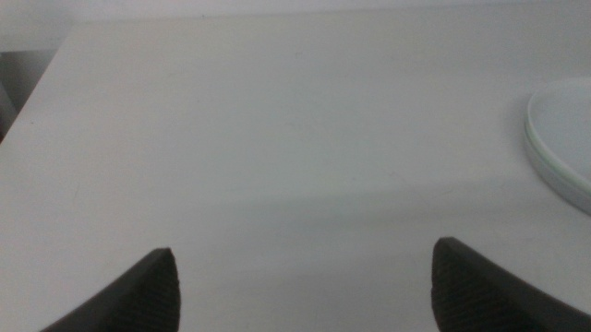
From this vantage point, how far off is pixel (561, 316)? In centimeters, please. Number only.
7.5
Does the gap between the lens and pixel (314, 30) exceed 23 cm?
yes
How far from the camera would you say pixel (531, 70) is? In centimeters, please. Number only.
48.8
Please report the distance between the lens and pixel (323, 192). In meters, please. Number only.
0.334
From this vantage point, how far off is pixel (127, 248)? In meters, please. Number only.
0.293
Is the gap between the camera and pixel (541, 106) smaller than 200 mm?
no
